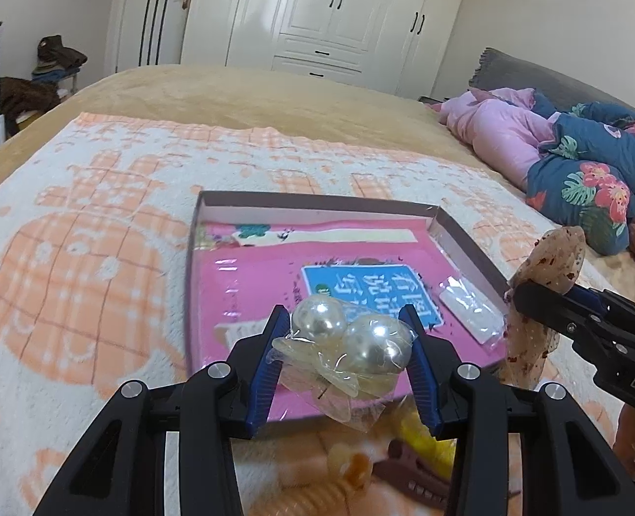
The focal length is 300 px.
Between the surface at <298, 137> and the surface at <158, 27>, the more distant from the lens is the surface at <158, 27>.
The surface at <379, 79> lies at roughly 240.7 cm from the camera.
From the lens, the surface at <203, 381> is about 7.5 cm away.
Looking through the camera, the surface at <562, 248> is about 10.7 cm away.
